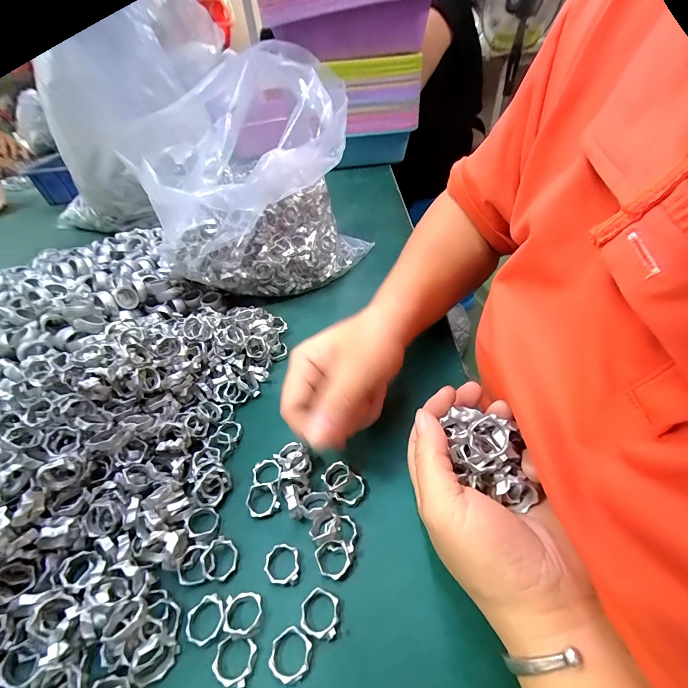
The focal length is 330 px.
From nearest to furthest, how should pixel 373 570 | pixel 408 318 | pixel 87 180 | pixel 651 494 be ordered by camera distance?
1. pixel 651 494
2. pixel 373 570
3. pixel 408 318
4. pixel 87 180

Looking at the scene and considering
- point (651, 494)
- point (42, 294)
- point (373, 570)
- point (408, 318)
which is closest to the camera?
point (651, 494)

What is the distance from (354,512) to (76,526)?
0.179 m

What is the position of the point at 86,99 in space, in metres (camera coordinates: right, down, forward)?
(-0.450, -0.428, 0.583)

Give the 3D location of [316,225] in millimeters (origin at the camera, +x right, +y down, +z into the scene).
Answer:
(-32, -137, 386)

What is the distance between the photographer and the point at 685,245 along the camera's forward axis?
11.1 cm

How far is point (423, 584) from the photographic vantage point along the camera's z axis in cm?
18.9

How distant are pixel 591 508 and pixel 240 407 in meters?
0.249

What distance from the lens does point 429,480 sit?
0.553ft

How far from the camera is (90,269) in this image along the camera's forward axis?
0.400 meters

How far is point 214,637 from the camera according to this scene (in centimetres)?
17.8

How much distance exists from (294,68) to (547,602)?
0.462 meters

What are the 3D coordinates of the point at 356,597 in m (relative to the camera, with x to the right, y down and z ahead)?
(0.007, 0.144, 0.189)

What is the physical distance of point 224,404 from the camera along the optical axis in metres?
0.294

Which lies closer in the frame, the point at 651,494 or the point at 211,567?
the point at 651,494

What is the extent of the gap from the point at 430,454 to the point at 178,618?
0.167 metres

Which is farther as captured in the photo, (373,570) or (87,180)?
(87,180)

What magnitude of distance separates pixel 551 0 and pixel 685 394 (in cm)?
210.9

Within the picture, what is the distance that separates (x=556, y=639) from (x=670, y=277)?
145 millimetres

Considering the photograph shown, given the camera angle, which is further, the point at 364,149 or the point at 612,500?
the point at 364,149

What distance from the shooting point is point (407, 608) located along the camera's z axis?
0.183 metres

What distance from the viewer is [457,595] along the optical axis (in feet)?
0.601

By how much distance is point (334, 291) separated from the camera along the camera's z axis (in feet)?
1.372
